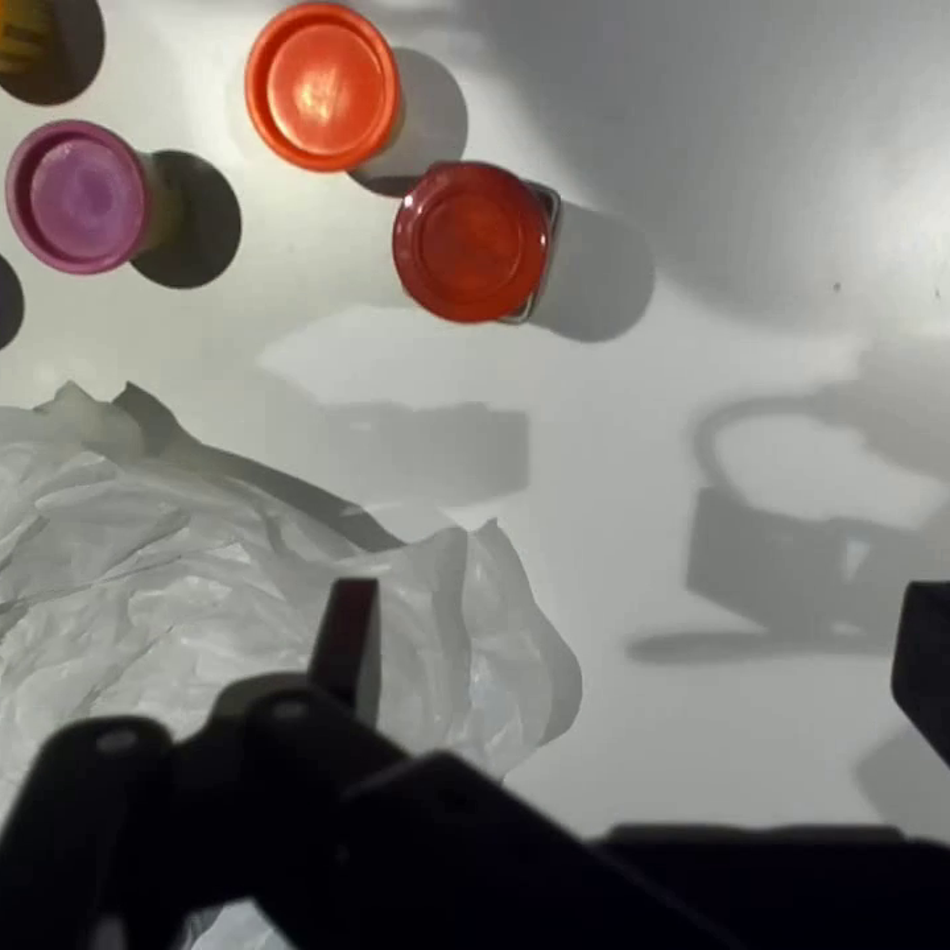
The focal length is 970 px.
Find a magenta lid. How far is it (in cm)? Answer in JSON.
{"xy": [77, 193], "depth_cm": 33.3}
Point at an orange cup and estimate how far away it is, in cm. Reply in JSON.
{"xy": [323, 90], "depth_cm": 31.3}
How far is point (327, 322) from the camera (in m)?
0.39
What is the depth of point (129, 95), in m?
0.37
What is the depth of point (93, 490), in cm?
37.1
